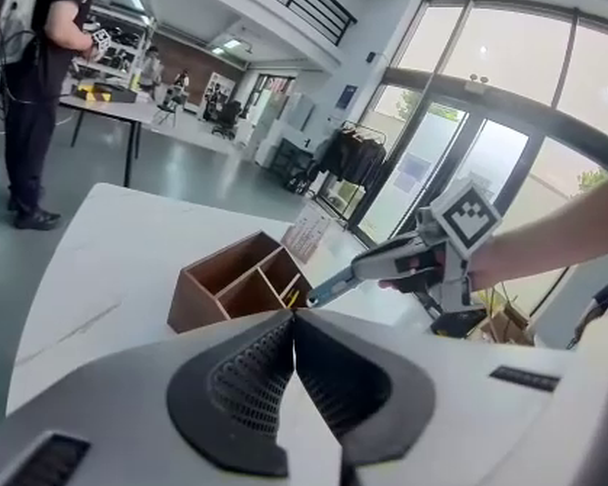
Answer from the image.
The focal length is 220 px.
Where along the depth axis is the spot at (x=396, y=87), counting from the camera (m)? 2.95 m
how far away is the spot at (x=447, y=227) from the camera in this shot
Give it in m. 0.23 m
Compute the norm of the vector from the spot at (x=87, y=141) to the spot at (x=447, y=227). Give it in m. 3.09 m
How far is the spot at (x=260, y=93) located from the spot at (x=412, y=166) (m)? 3.79 m
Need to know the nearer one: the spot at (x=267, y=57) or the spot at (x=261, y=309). The spot at (x=261, y=309)
